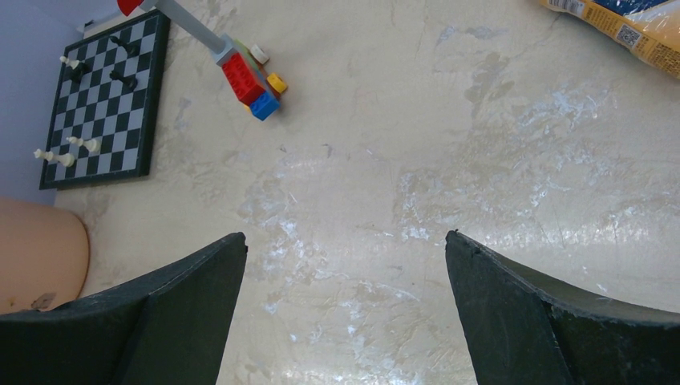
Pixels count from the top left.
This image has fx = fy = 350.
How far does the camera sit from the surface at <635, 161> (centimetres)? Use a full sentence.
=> The estimated depth of the surface at <635, 161> from the camera is 29.8 centimetres.
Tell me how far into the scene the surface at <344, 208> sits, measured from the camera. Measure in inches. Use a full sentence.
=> Seen from the camera, the surface at <344, 208> lies at a depth of 16.1 inches.
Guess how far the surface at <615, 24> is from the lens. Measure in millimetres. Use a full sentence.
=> The surface at <615, 24> is at a depth of 286 millimetres.
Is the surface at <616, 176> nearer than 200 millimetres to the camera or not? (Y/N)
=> N
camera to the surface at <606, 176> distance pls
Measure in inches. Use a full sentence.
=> The range from the camera to the surface at <606, 176> is 12.0 inches.
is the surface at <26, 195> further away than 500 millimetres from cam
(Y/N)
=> Y
